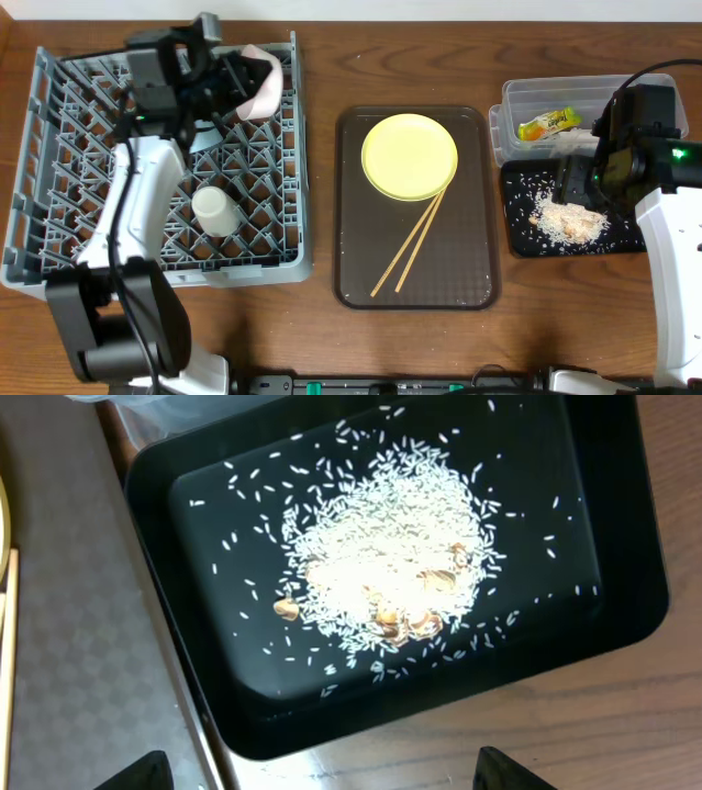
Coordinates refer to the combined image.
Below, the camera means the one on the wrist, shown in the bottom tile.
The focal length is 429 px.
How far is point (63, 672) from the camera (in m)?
0.281
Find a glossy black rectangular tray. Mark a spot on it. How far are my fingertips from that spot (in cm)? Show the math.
Where the fingertips would meet: at (314, 786), depth ≈ 9.5 cm
Glossy black rectangular tray: at (608, 619), depth ≈ 27.7 cm
Ahead = object depth - fingertip depth = 27.7 - 9.5 = 18.2 cm
Right of the fingertips ≈ 19.3 cm
Down from the fingertips ≈ -4.2 cm
Straight-line distance = √(ahead² + right² + down²) = √(18.2² + 19.3² + (-4.2)²) = 26.9 cm
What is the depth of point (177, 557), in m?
0.261
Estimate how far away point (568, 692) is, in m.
0.295
